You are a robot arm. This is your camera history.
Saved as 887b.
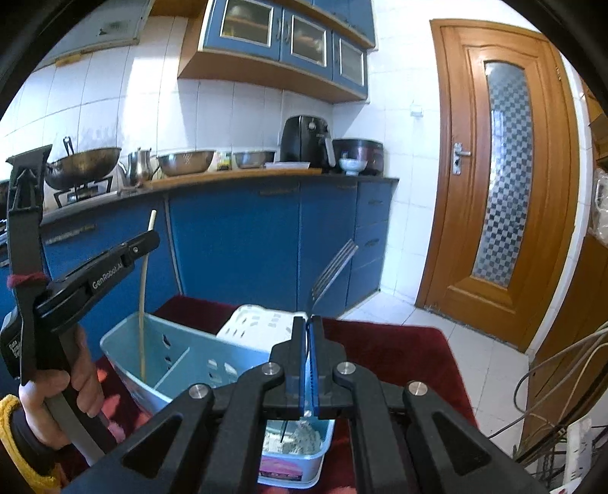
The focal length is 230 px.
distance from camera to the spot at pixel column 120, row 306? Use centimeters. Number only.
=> 48.8
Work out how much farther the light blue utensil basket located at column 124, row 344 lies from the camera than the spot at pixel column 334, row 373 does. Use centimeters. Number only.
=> 8.3
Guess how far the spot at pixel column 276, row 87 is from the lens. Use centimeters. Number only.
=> 106.8
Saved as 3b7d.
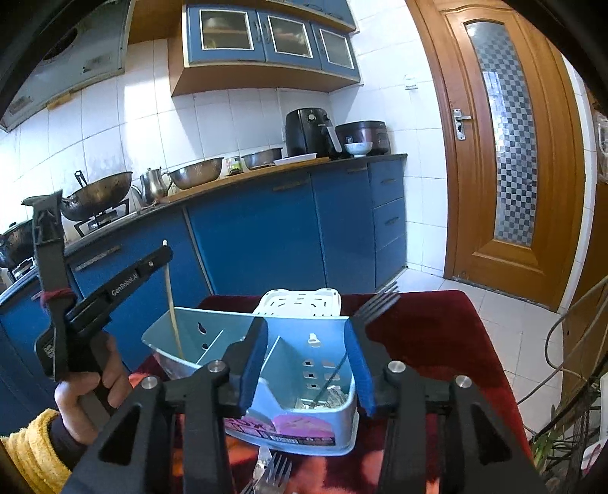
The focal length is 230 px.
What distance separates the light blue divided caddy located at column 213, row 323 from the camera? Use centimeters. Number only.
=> 21.3
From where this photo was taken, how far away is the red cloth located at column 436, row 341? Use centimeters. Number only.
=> 28.4
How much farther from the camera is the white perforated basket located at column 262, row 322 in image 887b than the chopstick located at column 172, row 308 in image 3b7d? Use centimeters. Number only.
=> 5.5
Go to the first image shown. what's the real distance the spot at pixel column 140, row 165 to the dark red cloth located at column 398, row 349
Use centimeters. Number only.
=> 103.0
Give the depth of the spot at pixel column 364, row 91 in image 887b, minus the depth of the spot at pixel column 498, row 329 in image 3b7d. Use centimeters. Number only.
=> 34.2
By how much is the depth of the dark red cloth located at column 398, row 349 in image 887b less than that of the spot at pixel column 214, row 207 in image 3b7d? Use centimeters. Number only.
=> 29.2
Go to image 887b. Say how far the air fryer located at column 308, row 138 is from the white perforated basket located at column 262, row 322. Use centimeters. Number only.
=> 99.1
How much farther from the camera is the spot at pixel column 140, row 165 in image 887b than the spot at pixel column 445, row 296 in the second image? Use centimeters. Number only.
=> 33.0
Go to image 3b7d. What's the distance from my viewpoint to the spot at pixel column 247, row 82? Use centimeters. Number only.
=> 94.1
